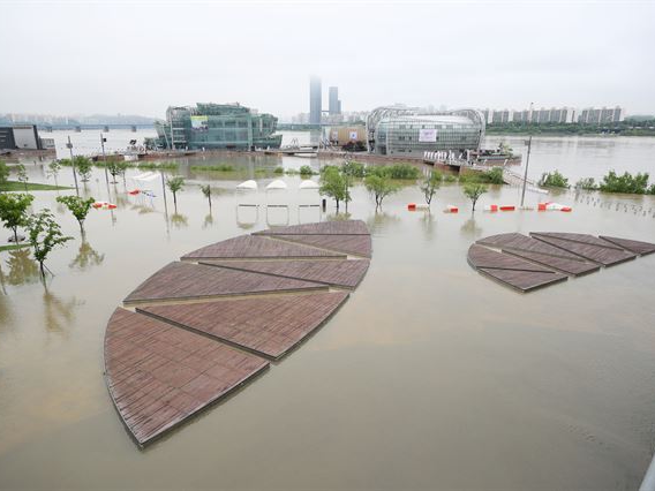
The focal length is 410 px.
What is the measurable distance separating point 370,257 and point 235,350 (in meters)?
10.9

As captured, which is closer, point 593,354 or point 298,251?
point 593,354

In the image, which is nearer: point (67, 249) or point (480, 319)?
point (480, 319)

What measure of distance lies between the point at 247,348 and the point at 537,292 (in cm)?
1326

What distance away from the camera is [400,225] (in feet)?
97.5

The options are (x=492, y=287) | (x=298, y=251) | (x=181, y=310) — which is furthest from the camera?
(x=298, y=251)

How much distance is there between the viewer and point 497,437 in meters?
10.2

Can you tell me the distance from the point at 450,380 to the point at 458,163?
5512cm

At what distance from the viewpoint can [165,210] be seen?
1316 inches

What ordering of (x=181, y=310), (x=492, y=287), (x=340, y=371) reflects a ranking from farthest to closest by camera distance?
(x=492, y=287)
(x=181, y=310)
(x=340, y=371)

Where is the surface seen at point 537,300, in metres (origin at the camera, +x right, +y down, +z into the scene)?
(9.05, 2.36, 17.81)

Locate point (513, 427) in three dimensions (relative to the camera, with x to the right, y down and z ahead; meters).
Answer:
(4.74, 4.63, 10.53)

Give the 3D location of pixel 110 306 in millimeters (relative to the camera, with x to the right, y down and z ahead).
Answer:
(-8818, 2457, 16435)

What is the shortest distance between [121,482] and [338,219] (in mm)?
24578

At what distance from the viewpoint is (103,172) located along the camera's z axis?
194 ft

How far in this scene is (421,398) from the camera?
11476 mm

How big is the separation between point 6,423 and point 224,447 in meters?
5.77

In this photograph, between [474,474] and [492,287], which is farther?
[492,287]

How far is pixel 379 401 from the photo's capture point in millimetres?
11281

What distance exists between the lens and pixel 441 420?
35.1ft

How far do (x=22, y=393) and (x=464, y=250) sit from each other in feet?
69.8

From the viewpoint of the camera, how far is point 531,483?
353 inches

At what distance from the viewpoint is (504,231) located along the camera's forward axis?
94.3 ft
